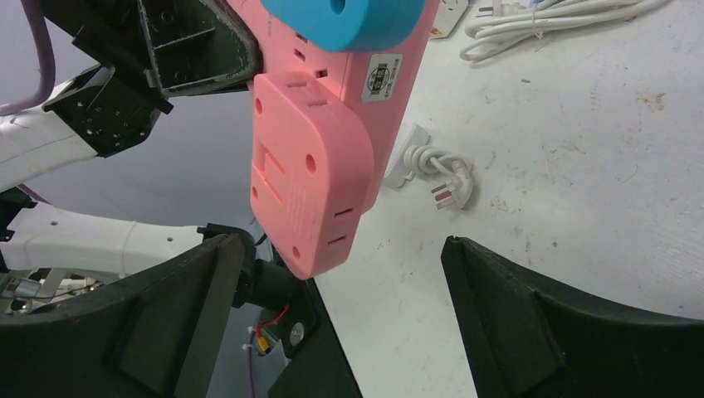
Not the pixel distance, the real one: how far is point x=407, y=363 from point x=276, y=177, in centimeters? About 26.7 cm apart.
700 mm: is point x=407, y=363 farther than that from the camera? no
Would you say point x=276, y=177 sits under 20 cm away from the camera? yes
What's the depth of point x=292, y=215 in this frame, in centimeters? Somewhere near 12.5 cm.
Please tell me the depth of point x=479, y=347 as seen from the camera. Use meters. Roughly 0.112 m from the viewpoint.
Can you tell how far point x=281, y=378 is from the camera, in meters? Roughly 0.465 m from the viewpoint.
